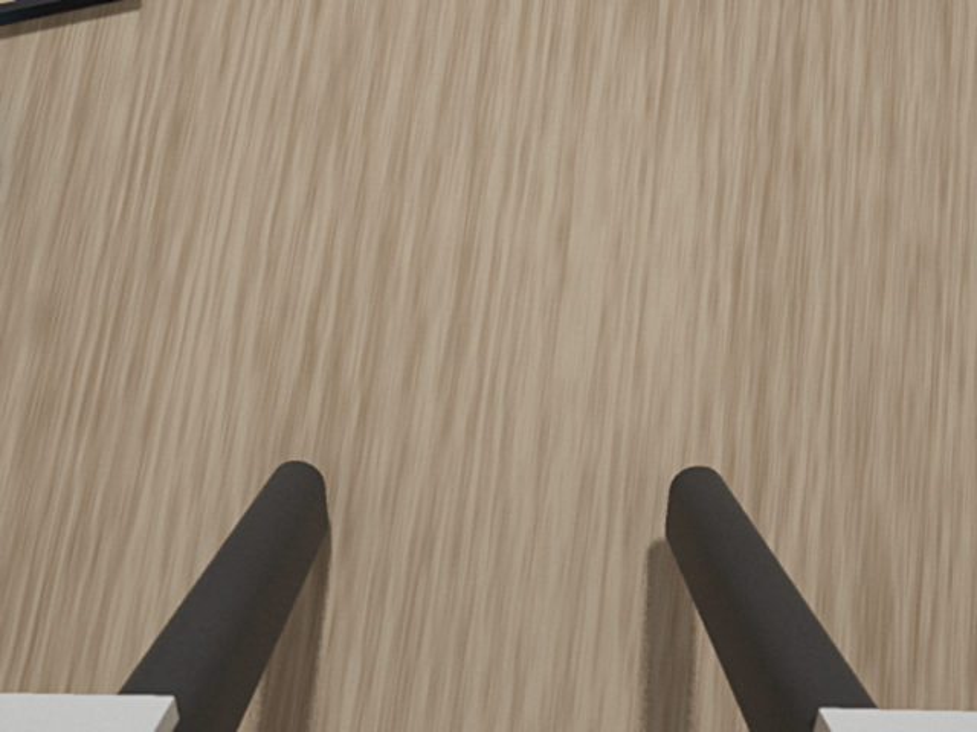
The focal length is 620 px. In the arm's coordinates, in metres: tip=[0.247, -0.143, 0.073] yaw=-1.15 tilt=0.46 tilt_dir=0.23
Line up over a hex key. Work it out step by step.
Hex key: at (41, 8)
Going straight down, the gripper lands at: (492, 497)
Offset right in the image ~ -0.105 m
Offset up in the image ~ 0.109 m
Image right, in the arm's axes = (cos(yaw), sin(yaw)) = (cos(-1.15), sin(-1.15)) = (0.408, -0.913)
Image up, in the arm's axes = (-sin(yaw), cos(yaw)) = (0.913, 0.408)
Move = offset right * image right + offset up * image up = -0.105 * (0.408, -0.913) + 0.109 * (0.913, 0.408) = (0.057, 0.140) m
Goal = tip + move = (0.247, -0.143) + (0.057, 0.140) = (0.304, -0.003) m
Distance to move = sqrt(0.057**2 + 0.140**2) = 0.151 m
Lined up before the move (within 0.02 m)? 0.151 >= 0.02, so no
